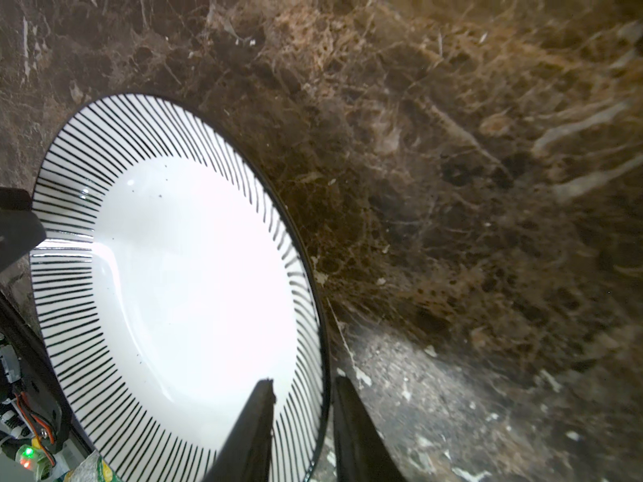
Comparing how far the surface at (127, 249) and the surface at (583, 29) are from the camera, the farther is the surface at (127, 249).
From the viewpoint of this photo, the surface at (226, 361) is six inches away.
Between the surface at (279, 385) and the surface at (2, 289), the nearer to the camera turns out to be the surface at (279, 385).
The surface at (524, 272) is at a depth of four inches.
